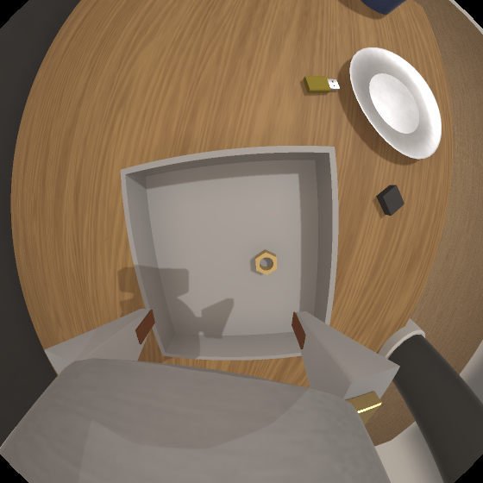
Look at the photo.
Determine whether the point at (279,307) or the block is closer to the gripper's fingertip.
the point at (279,307)
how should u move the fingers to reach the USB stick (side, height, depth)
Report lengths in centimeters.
8.7 centimetres right; 17.9 centimetres up; 7.9 centimetres forward
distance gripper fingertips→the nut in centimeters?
~9.7 centimetres
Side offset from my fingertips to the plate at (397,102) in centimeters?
18.9 centimetres right
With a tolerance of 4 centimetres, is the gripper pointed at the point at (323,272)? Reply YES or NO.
NO
